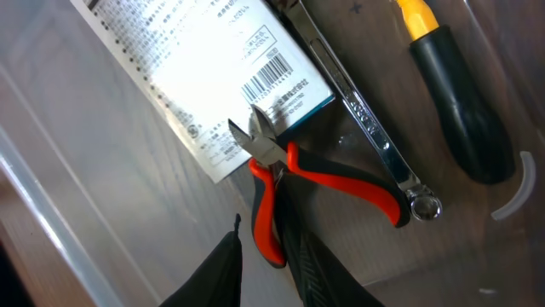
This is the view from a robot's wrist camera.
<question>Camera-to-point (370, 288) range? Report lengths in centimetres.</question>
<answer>17.8</answer>
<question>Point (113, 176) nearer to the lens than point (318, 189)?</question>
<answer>no</answer>
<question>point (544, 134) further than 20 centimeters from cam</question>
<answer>no</answer>
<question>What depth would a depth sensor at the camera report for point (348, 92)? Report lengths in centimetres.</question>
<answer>15.2</answer>
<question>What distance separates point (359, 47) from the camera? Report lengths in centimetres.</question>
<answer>14.8</answer>
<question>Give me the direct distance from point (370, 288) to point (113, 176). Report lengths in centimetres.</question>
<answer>20.1</answer>
